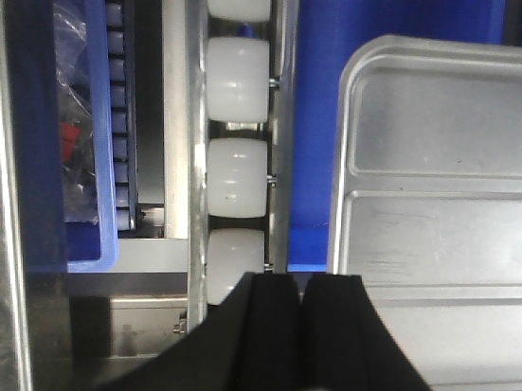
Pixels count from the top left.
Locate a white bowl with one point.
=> I can't tell, because I don't see any white bowl.
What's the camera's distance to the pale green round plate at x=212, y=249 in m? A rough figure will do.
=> I don't see any pale green round plate in this image.
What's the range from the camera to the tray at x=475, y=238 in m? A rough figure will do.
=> Around 0.18m.
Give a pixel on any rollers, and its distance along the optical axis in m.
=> x=236, y=180, 0.18m
